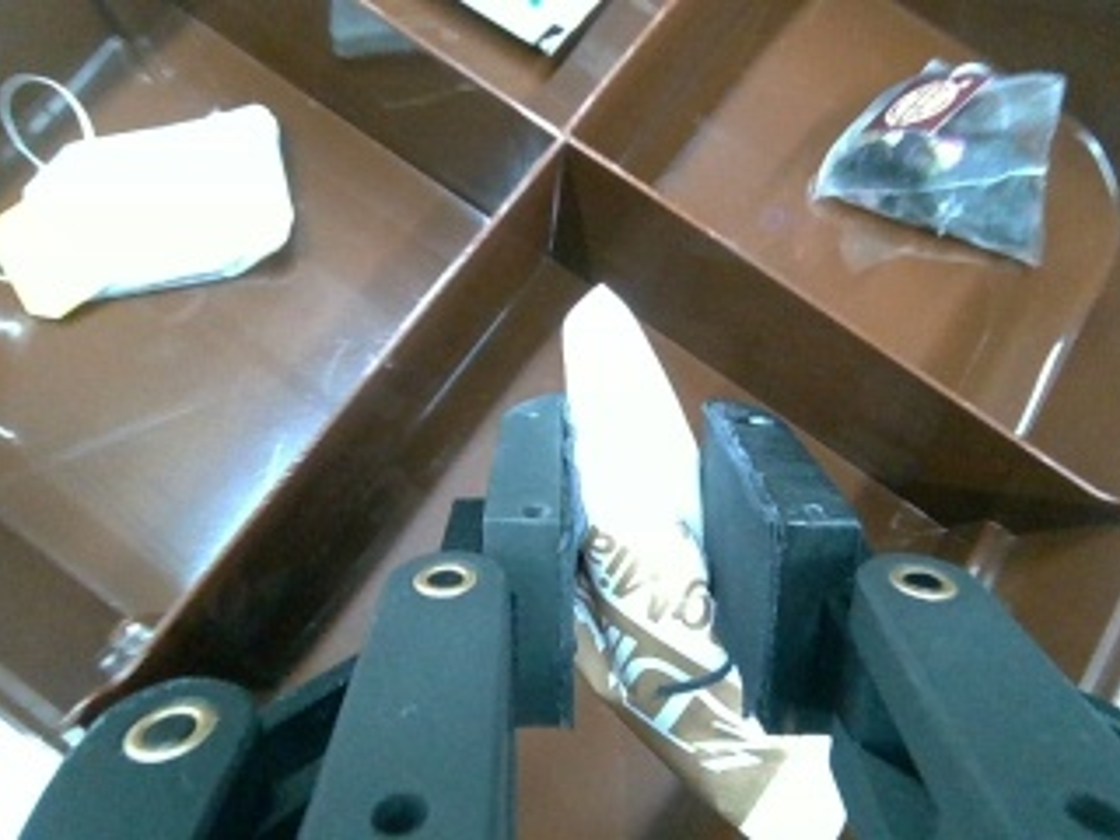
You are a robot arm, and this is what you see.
Of the left or right border of the picture, which does the pale tea bag at <145, 208> sit away from?
(1) left (2) right
-> 2
To push the dark pyramid tea bag at <950, 155> off the farther of the photo's left and right edges, which side of it do I poke, right or left?
(1) right (2) left
-> 1
